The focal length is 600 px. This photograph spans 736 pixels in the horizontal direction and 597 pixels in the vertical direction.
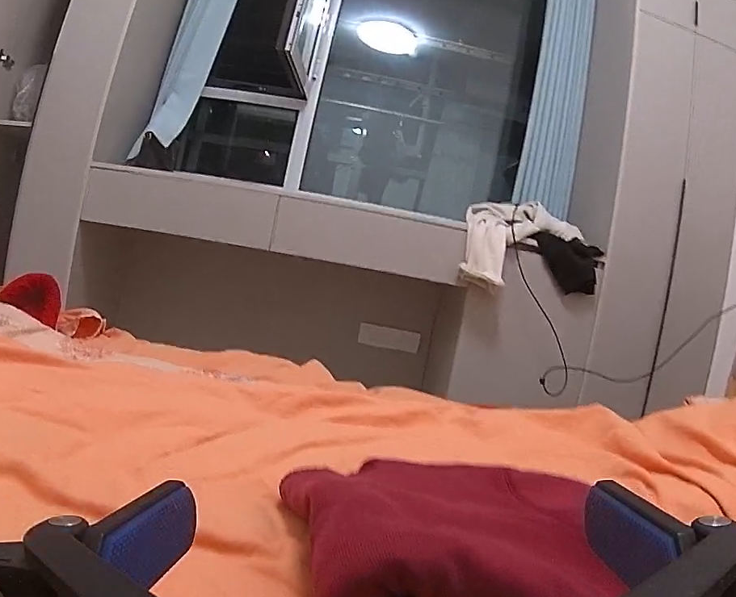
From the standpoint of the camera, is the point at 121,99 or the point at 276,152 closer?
the point at 121,99

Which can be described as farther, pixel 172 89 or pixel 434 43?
pixel 434 43

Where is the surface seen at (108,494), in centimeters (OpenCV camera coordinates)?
(-17.7, 13.0, 36.8)

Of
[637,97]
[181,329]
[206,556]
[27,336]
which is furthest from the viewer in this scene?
[181,329]

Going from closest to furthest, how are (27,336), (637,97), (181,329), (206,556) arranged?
(206,556)
(27,336)
(637,97)
(181,329)

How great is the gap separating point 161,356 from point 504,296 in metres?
1.200

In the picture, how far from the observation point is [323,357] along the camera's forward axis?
8.555 feet

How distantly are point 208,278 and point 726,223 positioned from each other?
217.5 centimetres

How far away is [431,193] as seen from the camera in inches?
114.55

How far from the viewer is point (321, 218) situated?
204.7 cm

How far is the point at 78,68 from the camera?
6.470 feet

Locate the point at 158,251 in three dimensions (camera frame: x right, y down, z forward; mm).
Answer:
(-915, -215, 2544)

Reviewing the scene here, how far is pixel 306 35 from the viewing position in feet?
7.995

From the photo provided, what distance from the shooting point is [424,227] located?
2.061 meters

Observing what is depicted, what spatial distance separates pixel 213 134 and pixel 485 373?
1.706m

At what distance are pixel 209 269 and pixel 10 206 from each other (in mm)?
962

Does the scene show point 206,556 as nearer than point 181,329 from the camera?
Yes

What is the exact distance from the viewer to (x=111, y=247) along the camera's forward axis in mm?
2322

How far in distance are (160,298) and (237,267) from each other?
376 mm

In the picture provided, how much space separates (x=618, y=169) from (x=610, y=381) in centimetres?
79.0

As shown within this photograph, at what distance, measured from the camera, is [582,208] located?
239.2 cm

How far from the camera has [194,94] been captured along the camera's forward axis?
92.87 inches

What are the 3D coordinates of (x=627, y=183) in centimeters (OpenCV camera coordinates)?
(95.9, -44.2, 208.9)
